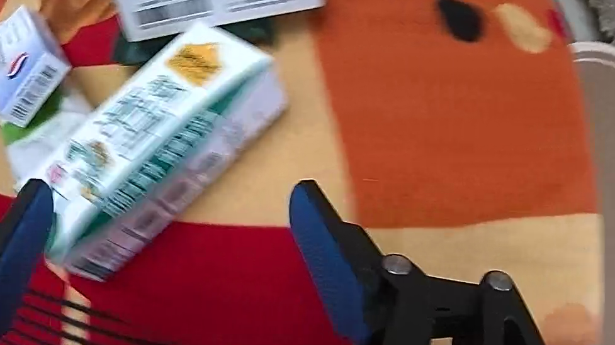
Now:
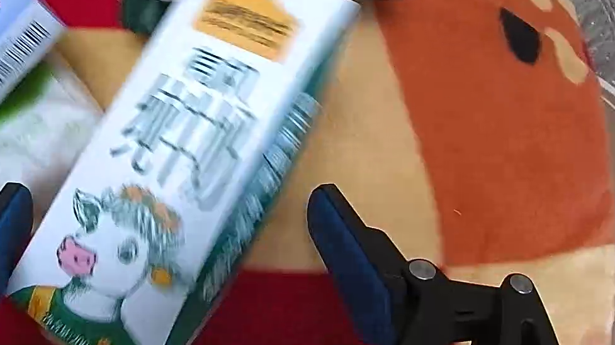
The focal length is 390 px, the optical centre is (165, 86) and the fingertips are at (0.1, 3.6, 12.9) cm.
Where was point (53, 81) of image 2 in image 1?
[65, 100]
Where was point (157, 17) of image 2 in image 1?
[138, 53]
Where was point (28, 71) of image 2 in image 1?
[48, 96]
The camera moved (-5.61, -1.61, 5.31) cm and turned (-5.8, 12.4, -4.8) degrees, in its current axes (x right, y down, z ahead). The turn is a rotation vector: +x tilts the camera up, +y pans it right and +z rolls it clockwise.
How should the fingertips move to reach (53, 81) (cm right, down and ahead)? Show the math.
In image 1: (65, 100)
Lens distortion: small
Without the rotation = (65, 100) rotated by (5.8, -12.4, 4.8) degrees = (-31, 47)
Disparity in x = -31 − 53 = -84 px
Pixels from centre = -31 − 165 = -196 px
Depth = (focal length × move right − pixels from centre × move ahead) / disparity = (390 × (-5.61) − (-196) × 5.31) / (-84) = (-2187.9 − (-1040.76)) / (-84) = -1147.14 / (-84) = 13.7 cm
Right of the camera ≈ -4.1 cm
Down from the camera ≈ -0.2 cm
From the fingertips = (right, down, depth) − fingertips = (-4.1, -0.2, 13.7) − (0.1, 3.6, 12.9) = (-4.2, -3.8, 0.8) cm
Between the fingers? no
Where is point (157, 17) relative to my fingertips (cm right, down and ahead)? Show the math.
In image 1: (138, 53)
Lens distortion: small
Without the rotation = (138, 53) rotated by (5.8, -12.4, 4.8) degrees = (54, 5)
Disparity in x = 54 − 157 = -103 px
Pixels from centre = 54 − 165 = -111 px
Depth = (focal length × move right − pixels from centre × move ahead) / disparity = (390 × (-5.61) − (-111) × 5.31) / (-103) = (-2187.9 − (-589.41)) / (-103) = -1598.49 / (-103) = 15.5 cm
Right of the camera = (x − centre x) × depth / focal length = (157 − 165) × 15.5 / 390 = -0.3 cm
Down from the camera = (y − centre y) × depth / focal length = (17 − 86) × 15.5 / 390 = -2.7 cm
From the fingertips = (right, down, depth) − fingertips = (-0.3, -2.7, 15.5) − (0.1, 3.6, 12.9) = (-0.4, -6.3, 2.6) cm
Between the fingers? no
